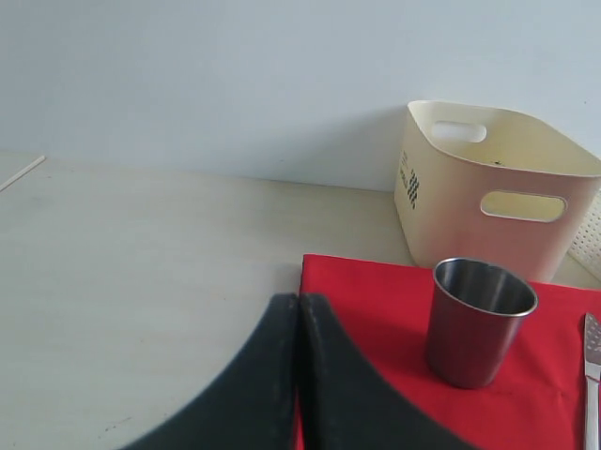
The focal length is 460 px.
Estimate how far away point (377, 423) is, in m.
0.065
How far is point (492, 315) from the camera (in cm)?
32.5
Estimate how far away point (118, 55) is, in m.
0.632
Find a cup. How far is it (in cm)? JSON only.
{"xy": [476, 320], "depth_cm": 32.9}
